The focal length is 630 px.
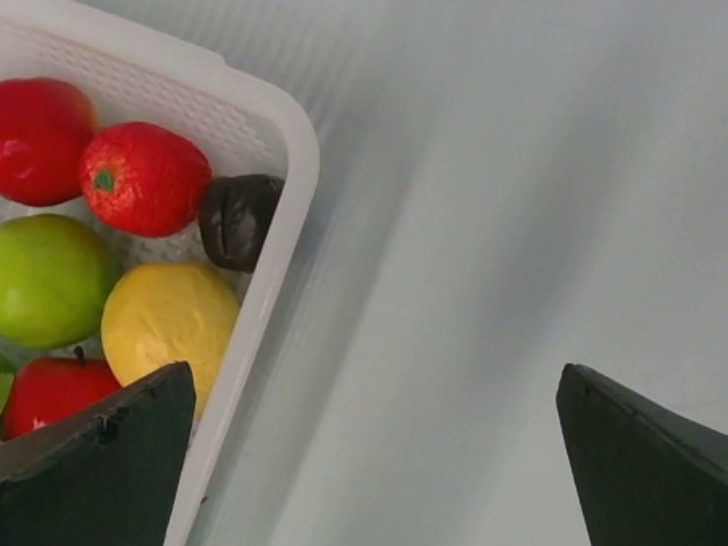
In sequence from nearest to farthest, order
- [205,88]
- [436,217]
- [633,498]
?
[633,498], [205,88], [436,217]

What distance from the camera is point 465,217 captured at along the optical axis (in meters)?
0.352

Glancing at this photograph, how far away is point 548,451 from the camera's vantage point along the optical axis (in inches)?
13.23

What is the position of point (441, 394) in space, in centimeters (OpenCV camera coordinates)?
(4.2, 6.8, 35.4)

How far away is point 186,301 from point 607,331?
22.1cm

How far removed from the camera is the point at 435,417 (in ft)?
1.164

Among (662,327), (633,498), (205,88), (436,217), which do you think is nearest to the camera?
(633,498)

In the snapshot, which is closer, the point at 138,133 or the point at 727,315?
the point at 727,315

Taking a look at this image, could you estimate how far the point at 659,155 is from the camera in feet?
1.066

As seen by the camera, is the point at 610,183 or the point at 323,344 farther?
the point at 323,344

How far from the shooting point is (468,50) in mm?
356

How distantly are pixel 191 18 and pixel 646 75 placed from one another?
27.2 centimetres

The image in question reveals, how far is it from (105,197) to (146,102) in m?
0.061

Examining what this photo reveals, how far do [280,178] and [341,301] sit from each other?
77mm

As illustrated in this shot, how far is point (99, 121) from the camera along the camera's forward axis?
381 millimetres

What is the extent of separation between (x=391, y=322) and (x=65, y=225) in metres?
0.192

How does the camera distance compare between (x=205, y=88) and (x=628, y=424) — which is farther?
(x=205, y=88)

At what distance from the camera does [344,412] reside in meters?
0.369

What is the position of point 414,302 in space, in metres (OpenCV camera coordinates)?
(0.027, 0.016, 0.359)

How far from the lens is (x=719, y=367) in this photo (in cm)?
31.3

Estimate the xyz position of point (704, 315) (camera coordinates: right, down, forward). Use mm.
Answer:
(171, 21, 316)

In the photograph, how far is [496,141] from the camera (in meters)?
0.349

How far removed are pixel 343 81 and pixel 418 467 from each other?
0.226 m
